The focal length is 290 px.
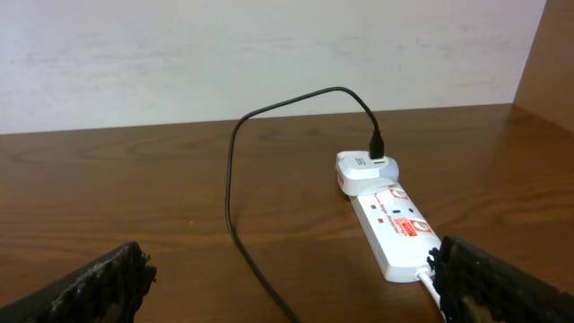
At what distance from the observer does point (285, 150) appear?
0.488 metres

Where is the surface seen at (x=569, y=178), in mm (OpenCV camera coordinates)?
(390, 26, 396)

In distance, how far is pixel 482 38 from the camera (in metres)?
0.571

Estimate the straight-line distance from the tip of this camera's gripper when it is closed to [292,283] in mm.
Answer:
194

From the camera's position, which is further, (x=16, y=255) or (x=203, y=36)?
(x=203, y=36)

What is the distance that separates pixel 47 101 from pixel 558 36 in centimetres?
97.3

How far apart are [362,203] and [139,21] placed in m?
0.483

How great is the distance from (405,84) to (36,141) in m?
0.747

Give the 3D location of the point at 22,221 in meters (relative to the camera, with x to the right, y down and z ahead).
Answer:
(-0.330, 0.077, 0.364)

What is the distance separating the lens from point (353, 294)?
0.258 meters

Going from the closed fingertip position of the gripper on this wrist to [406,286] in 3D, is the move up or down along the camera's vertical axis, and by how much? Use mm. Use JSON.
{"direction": "down", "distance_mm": 79}

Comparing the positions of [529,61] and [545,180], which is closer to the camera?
[545,180]

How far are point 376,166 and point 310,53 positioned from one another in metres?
0.312

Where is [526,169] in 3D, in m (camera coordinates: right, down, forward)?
(0.352, 0.013, 0.420)

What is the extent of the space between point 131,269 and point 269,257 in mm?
226

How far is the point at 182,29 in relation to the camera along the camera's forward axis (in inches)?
20.32

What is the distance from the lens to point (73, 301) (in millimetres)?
65

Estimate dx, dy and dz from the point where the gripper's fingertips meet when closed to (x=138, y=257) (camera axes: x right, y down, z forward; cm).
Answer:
(-4.5, -0.4, -0.5)

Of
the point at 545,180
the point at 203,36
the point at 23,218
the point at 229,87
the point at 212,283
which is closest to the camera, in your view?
the point at 212,283

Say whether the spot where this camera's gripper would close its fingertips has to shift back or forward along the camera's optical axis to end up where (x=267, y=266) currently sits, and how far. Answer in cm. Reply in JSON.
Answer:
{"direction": "forward", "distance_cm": 19.4}

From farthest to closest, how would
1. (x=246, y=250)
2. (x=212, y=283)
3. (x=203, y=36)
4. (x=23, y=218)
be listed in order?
(x=203, y=36), (x=23, y=218), (x=246, y=250), (x=212, y=283)

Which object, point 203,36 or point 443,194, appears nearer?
point 443,194

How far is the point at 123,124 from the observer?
597mm

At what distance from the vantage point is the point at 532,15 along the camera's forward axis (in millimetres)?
557

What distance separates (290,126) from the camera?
0.566m

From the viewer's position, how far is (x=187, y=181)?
0.423 m

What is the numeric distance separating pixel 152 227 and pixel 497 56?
70.6 centimetres
